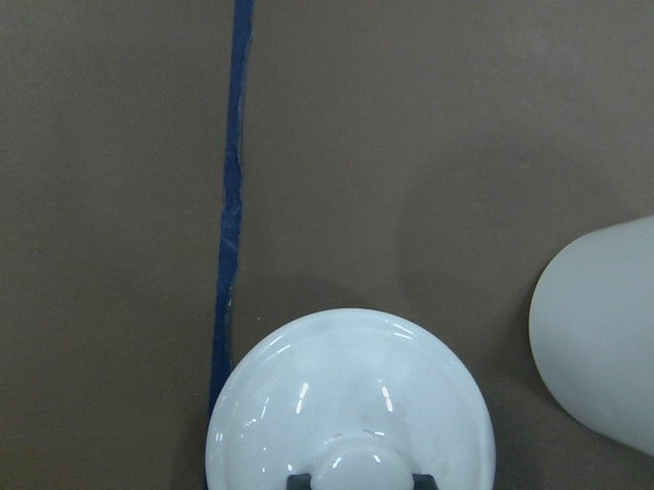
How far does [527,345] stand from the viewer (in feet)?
0.733

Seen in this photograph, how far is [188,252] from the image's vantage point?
223mm

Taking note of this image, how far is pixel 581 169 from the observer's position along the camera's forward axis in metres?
0.236

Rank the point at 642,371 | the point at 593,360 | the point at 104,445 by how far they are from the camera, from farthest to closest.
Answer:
1. the point at 104,445
2. the point at 593,360
3. the point at 642,371

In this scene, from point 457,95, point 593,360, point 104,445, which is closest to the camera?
point 593,360

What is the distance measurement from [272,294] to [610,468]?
17.6 cm

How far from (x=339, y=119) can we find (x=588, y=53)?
0.134 meters

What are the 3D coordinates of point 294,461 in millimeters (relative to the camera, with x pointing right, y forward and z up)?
(-12, 170, -77)

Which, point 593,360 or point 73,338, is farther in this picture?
point 73,338

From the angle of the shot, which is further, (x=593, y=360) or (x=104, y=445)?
(x=104, y=445)

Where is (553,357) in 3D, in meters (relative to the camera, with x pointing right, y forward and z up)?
(0.096, 0.201, -0.047)

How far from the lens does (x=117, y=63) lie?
0.234 metres

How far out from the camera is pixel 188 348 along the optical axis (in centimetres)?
21.7

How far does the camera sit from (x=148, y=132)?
230 millimetres

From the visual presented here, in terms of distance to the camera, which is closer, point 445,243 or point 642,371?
point 642,371

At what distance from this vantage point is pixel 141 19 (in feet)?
0.778

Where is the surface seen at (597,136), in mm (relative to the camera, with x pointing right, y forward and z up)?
(136, 238, 56)

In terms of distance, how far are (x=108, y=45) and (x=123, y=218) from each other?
0.088 metres

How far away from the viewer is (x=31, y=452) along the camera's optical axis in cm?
20.9

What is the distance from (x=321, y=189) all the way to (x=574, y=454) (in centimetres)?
17.1

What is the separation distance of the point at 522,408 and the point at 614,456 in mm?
48

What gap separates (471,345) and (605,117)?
0.442ft

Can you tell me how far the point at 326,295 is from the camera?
22.3 cm
